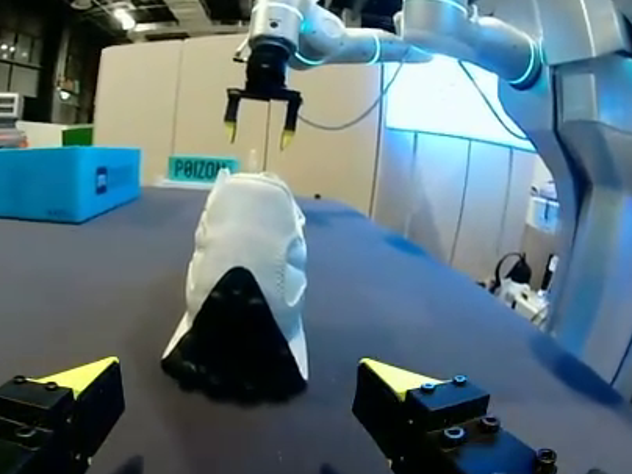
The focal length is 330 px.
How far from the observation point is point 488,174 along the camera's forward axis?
2402 millimetres

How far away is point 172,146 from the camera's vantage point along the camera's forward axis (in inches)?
95.16

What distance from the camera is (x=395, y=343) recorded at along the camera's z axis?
0.266m

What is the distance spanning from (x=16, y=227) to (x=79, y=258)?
0.233 meters

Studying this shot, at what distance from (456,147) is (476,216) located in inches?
22.43

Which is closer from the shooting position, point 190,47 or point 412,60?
point 412,60

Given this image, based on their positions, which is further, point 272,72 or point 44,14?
point 44,14

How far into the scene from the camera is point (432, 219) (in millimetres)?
2495

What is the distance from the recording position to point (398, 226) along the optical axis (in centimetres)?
249.1

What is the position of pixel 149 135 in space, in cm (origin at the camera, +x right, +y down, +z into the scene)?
(-134.4, -86.1, 239.3)

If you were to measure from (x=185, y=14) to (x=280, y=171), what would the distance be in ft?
15.867

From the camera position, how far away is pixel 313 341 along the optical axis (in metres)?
0.253

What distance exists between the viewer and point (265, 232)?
0.536ft

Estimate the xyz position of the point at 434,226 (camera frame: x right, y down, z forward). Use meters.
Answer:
(0.942, -0.085, 2.506)

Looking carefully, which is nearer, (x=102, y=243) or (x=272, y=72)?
(x=102, y=243)

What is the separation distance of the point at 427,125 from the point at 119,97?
2448 mm

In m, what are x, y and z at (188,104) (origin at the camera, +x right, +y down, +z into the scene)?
(-0.976, -1.078, 2.348)

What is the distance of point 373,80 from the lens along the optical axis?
7.237 ft

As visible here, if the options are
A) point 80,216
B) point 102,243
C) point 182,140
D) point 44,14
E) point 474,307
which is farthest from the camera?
point 44,14

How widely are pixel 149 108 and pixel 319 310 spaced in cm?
269.8

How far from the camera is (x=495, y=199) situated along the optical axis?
8.041 feet

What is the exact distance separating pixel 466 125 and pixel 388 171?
73.0cm

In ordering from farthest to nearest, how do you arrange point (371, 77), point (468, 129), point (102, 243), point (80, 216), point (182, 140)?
point (182, 140) → point (371, 77) → point (468, 129) → point (80, 216) → point (102, 243)
